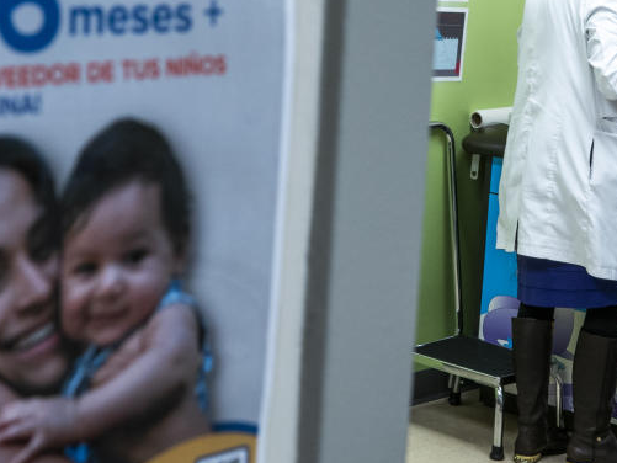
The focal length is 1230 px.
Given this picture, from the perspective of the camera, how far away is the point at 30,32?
0.58 metres

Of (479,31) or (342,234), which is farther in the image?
(479,31)

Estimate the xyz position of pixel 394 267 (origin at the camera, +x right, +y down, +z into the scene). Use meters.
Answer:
(0.05, 0.02, 0.76)

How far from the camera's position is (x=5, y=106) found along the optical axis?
1.90 ft

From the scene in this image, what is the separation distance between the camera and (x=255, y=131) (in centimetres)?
68

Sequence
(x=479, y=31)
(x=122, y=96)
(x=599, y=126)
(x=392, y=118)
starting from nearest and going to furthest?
(x=122, y=96)
(x=392, y=118)
(x=599, y=126)
(x=479, y=31)

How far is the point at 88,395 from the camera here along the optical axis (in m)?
0.63

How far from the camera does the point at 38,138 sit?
59 cm

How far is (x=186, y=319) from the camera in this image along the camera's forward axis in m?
0.67

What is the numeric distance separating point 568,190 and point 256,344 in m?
2.86

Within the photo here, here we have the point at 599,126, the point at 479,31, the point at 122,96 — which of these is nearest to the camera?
the point at 122,96

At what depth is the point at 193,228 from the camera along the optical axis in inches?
26.2

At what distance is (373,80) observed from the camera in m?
0.72

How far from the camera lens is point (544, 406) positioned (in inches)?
149

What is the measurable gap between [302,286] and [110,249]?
14cm

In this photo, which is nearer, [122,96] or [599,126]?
[122,96]

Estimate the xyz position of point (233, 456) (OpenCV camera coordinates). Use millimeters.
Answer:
(-43, 129, 717)

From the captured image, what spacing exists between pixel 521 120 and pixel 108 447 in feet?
9.91

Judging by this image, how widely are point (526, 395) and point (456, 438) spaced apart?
335mm

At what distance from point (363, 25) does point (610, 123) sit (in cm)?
284

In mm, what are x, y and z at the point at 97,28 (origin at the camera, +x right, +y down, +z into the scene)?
(-102, -99, 598)

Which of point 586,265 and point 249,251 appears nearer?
point 249,251

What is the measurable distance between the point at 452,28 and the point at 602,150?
2.95ft
